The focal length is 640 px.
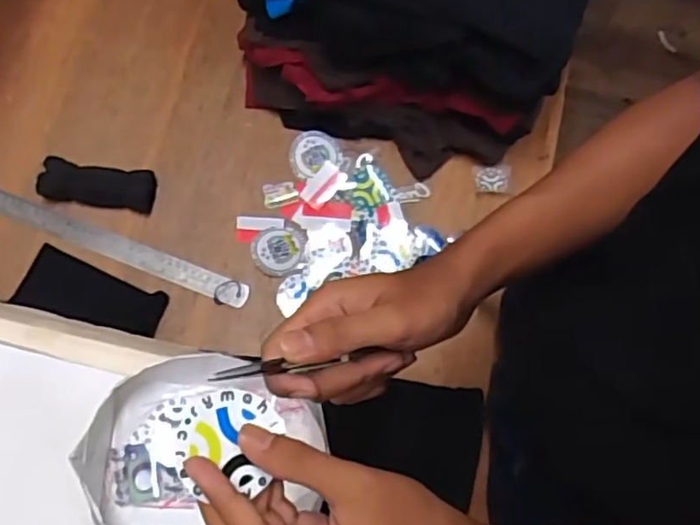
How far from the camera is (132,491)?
21.30 inches

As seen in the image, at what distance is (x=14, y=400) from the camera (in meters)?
0.573

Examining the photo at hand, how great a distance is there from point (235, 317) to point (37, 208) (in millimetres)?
267

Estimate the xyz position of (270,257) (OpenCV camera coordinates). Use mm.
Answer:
(-93, -4, 767)

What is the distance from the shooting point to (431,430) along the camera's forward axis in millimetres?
769

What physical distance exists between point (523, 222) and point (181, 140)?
0.524 metres

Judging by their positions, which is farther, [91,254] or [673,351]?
[91,254]

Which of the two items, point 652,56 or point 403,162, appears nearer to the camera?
point 403,162

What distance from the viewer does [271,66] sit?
74.5cm

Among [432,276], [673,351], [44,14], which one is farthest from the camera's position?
[44,14]

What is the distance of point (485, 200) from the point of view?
78.3cm

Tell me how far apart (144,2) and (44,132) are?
20.9cm

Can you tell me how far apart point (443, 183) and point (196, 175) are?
29.9 cm

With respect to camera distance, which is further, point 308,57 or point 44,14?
point 44,14

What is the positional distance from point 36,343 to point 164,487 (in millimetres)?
172

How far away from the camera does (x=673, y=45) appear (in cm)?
174.3

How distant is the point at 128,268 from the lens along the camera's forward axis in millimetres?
772

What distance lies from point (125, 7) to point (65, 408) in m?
0.518

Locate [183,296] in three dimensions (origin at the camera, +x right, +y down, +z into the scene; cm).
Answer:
(-19.4, 4.1, 76.2)

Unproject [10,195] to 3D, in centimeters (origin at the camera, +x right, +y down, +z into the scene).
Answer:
(-39.7, -7.7, 78.6)

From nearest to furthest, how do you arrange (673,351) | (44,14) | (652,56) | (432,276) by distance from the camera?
(432,276)
(673,351)
(44,14)
(652,56)

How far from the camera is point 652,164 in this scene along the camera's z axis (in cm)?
43.8

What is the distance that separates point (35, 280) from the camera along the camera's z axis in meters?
0.770
